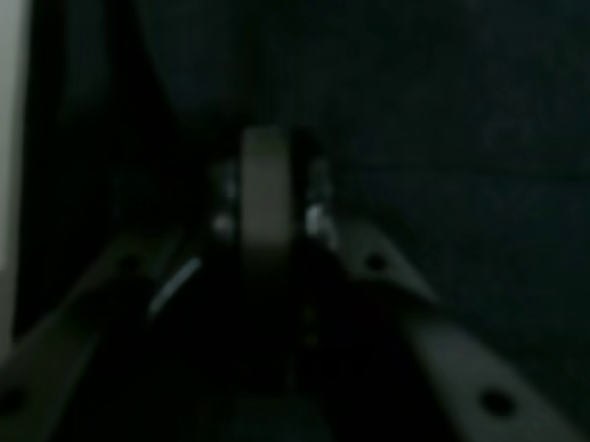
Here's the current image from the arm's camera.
Find out if the spot at (515, 65) is farther than 230 mm from the camera
True or false?
Answer:
False.
distance from camera to the spot at (487, 310) in millimeters?
Answer:
Approx. 152 mm.
Estimate the camera's range to the spot at (395, 137). Use millimeters.
Answer:
Approx. 136 mm.
Distance of the spot at (457, 386) from the lens in millimeters?
Answer:
Approx. 68 mm.
what's the real distance the spot at (470, 40) to the spot at (395, 137)
Use millimeters.
Answer:
Approx. 27 mm.
Next, the distance between the spot at (487, 310) and the spot at (420, 349). Use millimeters.
Answer:
Approx. 84 mm.
Is the spot at (420, 349) nearer to the camera than the spot at (490, 235), or the other way round?
Answer:
The spot at (420, 349).
Compute the depth of the spot at (470, 40) in camera coordinates. Use millimeters.
Answer:
Approx. 135 mm.
